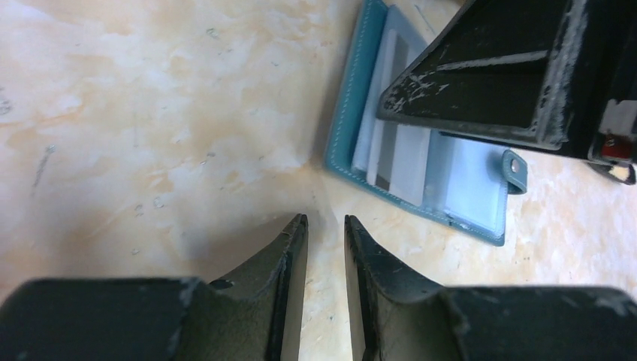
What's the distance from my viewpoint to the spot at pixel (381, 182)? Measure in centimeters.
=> 16.3 centimeters
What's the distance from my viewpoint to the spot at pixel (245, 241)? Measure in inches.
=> 5.5 inches
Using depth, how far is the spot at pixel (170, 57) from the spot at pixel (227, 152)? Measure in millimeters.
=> 45 millimeters
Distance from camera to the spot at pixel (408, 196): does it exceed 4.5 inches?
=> yes
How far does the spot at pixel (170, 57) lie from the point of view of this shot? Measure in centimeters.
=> 13.4 centimeters
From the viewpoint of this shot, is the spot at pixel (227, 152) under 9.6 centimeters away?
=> no
